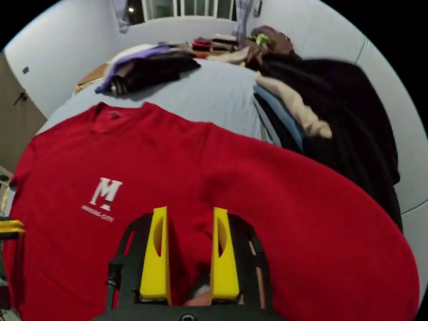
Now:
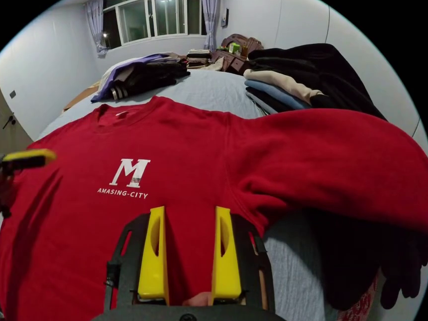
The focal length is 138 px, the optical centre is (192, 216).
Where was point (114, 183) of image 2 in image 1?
[94, 201]
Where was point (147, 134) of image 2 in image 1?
[128, 150]
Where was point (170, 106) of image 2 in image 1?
[158, 116]
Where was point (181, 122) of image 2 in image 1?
[163, 138]
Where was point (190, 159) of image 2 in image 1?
[158, 188]
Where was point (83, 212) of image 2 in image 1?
[71, 223]
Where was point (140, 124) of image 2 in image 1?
[126, 135]
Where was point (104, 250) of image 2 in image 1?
[83, 258]
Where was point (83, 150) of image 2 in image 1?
[75, 157]
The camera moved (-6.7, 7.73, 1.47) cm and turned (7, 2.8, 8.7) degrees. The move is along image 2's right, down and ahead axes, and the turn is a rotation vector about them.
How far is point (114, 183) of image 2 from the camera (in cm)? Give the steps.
In image 1: (94, 201)
Lens distortion: too large to triangulate
Depth by eye ≈ 18.8 cm
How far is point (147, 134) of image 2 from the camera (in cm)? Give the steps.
In image 1: (128, 150)
Lens distortion: too large to triangulate
Depth by eye ≈ 22.9 cm
